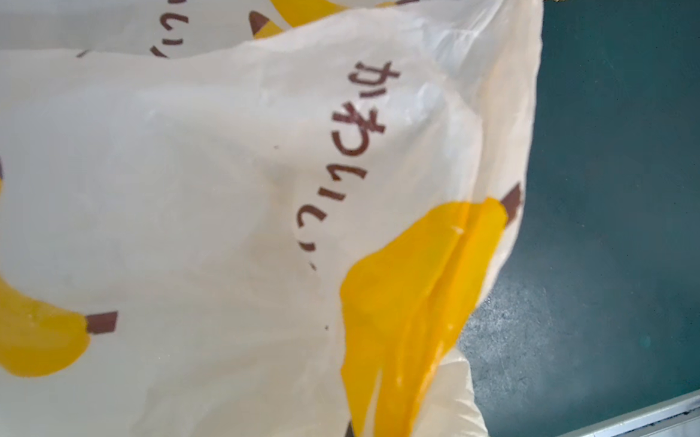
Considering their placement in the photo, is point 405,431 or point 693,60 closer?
point 405,431

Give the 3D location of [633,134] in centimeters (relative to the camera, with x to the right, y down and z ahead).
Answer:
(23.3, -6.5, 31.8)

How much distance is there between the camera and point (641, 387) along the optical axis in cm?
33.5

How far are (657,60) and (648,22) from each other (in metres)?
0.03

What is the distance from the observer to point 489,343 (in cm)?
31.7

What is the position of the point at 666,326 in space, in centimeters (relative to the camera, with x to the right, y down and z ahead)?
(27.5, 8.8, 33.4)

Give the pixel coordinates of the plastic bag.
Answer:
(173, 179)

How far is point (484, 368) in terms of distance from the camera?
0.32 metres

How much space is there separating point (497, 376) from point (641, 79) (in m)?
0.26

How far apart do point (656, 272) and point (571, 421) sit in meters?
0.14

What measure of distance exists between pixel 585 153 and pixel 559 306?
118 millimetres

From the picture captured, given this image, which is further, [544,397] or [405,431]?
[544,397]

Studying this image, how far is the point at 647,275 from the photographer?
1.077 ft

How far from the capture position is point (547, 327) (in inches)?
12.66

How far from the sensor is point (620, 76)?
1.028 ft

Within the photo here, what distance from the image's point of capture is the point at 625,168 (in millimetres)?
319

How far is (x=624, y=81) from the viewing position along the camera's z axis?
1.031 feet
